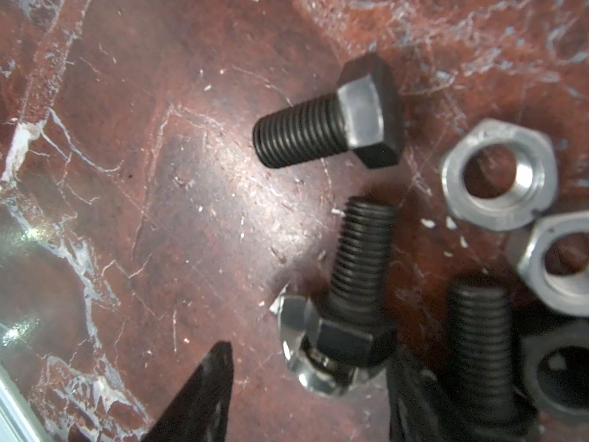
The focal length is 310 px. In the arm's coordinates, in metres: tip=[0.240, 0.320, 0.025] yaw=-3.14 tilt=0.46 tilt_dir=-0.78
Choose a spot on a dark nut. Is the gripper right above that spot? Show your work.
Dark nut: at (577, 372)
Going straight down, the gripper lands at: (304, 354)
Error right in the picture ≈ 0.072 m
Error up in the picture ≈ 0.007 m (measured in the arm's xy plane; from this camera angle, the point appears below the landing spot)
Picture right, in the arm's axes = (cos(yaw), sin(yaw)) = (cos(-3.14), sin(-3.14)) = (-1.000, -0.002)
Picture up, in the arm's axes = (-sin(yaw), cos(yaw)) = (0.002, -1.000)
Move = error right × picture right + error up × picture up = 0.072 × (-1.000, -0.002) + 0.007 × (0.002, -1.000) = (-0.072, -0.007) m
New position = tip + move = (0.240, 0.320) + (-0.072, -0.007) = (0.168, 0.313) m
Length of the move = √((-0.072)² + (-0.007)²) = 0.072 m
Lined up (within 0.02 m)? 0.072 ≥ 0.02, so no
